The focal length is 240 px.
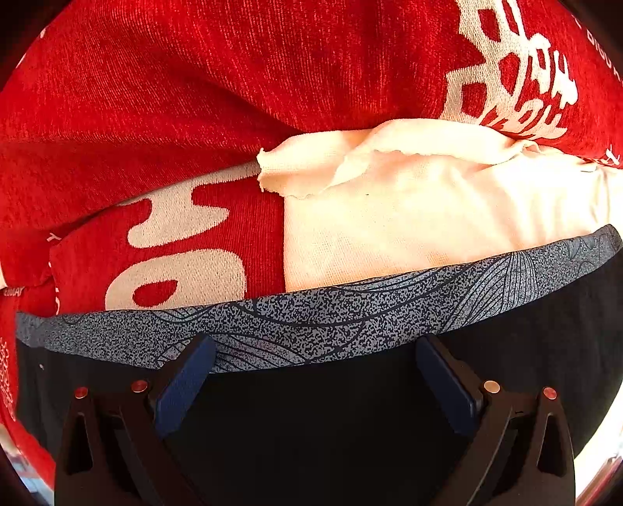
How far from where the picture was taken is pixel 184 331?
127 mm

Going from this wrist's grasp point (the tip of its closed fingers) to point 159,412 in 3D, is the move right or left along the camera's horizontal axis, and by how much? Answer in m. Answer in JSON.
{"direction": "left", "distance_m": 0.048}

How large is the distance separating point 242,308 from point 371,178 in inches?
4.73

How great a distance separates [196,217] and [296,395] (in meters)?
0.15

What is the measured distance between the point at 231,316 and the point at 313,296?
1.87 inches

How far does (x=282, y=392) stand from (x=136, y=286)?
0.14 m

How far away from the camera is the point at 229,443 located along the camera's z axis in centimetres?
9.9

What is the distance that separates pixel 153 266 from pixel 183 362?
11.5 cm

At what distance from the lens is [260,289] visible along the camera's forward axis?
0.478 feet

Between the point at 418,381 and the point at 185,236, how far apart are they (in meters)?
0.18

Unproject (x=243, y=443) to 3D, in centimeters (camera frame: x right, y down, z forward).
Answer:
(-3.8, 9.8, 10.0)

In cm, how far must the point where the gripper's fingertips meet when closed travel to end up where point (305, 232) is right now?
5.9

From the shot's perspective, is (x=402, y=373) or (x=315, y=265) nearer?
(x=402, y=373)

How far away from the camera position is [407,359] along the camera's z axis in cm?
11.6

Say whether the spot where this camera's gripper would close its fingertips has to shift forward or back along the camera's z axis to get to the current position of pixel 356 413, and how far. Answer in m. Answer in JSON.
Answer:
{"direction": "back", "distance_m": 0.028}

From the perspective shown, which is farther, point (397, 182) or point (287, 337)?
point (397, 182)

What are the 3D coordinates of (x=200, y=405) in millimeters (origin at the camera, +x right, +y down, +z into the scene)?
(-65, 82, 111)

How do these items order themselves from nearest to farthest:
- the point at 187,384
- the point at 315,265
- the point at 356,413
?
1. the point at 187,384
2. the point at 356,413
3. the point at 315,265

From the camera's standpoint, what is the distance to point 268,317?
0.414ft

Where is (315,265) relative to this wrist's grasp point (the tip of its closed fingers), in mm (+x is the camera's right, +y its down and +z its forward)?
(2, -34, 13)

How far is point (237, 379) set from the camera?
12.1 cm

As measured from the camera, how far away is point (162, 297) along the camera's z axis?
5.90 inches

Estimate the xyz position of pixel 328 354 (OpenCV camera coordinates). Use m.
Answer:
(0.008, 0.048, 0.122)

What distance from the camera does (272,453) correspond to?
3.86 inches

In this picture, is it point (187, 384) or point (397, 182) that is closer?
point (187, 384)

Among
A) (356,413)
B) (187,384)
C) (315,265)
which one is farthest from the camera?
(315,265)

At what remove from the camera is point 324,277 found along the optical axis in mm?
141
